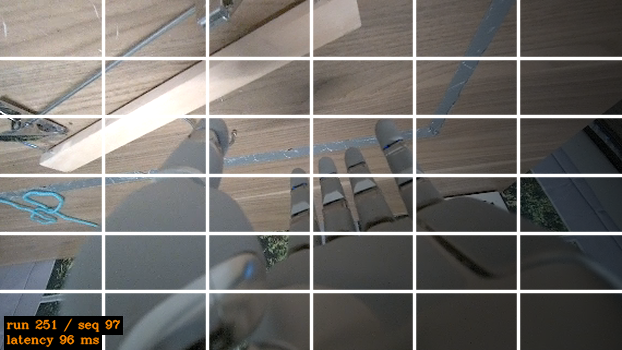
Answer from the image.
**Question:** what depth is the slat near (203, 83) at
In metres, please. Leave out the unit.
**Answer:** 0.195

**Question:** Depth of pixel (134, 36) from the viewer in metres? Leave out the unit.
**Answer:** 0.177

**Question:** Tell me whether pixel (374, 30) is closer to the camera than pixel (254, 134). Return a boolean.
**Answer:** True

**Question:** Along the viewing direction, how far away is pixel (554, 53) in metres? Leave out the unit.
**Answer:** 0.247

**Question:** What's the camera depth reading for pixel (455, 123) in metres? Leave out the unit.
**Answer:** 0.311

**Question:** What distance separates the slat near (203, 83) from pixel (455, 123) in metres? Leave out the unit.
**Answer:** 0.290

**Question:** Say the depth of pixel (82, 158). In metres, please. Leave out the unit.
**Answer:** 0.253

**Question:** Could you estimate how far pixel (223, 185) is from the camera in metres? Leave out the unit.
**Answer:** 0.360

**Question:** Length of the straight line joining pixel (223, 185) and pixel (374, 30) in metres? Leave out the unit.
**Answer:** 0.272

